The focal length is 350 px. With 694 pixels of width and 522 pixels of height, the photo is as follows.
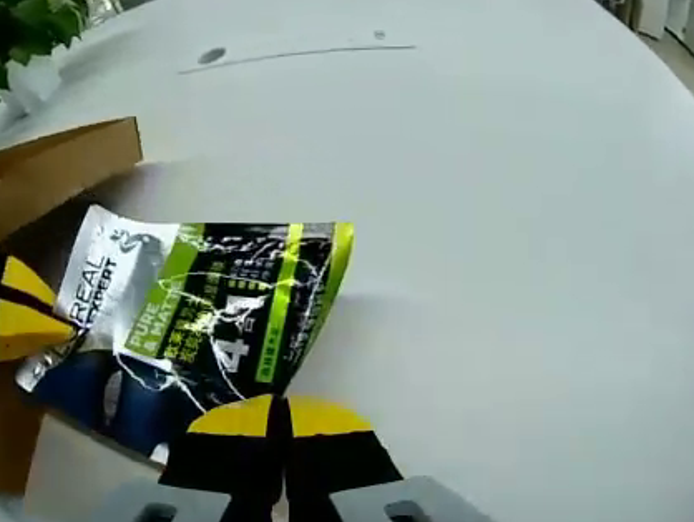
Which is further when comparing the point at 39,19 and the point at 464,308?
the point at 39,19

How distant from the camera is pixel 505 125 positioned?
244mm

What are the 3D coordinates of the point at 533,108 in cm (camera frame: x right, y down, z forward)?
(16.9, -12.6, 25.4)

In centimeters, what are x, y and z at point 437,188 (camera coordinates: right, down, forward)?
(5.9, -4.5, 21.8)

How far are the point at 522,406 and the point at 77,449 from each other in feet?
0.82

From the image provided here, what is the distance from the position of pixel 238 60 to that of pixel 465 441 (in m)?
0.42

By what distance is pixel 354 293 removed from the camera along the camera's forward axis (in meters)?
0.19

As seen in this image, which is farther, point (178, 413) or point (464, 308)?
point (464, 308)

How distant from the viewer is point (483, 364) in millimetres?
161

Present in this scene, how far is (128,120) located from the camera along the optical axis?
0.720 feet

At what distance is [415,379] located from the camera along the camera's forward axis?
0.16m

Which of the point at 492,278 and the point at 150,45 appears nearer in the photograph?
the point at 492,278

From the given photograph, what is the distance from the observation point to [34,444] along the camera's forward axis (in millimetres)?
140

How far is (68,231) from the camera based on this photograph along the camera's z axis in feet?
0.78

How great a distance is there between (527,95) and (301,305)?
27.8 cm

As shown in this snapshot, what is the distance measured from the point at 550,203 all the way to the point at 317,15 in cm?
39.1

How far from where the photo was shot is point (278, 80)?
308 millimetres

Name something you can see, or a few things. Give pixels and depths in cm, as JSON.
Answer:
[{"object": "pouch", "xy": [211, 303], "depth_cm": 14.7}, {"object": "small round grommet", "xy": [211, 57], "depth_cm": 36.7}, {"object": "potted plant", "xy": [20, 17], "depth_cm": 27.2}, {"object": "white table", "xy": [510, 183], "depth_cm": 21.5}, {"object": "box", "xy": [37, 175], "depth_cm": 14.1}]
